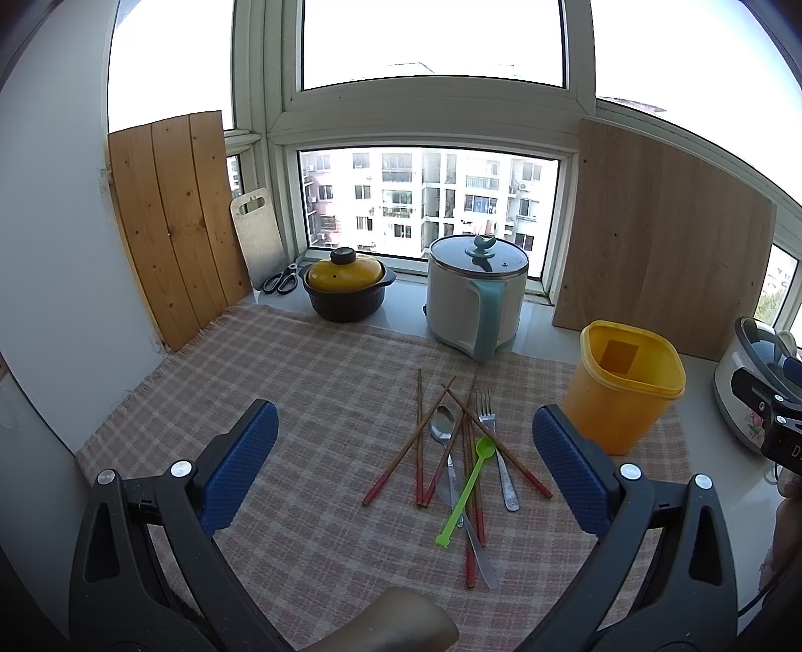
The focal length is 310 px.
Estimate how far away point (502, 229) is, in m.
0.661
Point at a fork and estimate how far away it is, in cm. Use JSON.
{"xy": [482, 397], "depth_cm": 42.8}
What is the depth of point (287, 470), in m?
0.329
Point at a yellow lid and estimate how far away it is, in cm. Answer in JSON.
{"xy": [349, 270], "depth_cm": 56.2}
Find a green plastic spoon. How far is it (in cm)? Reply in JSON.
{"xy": [485, 449], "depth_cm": 35.1}
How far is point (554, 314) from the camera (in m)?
0.567
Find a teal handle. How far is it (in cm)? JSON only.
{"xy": [491, 291], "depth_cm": 41.4}
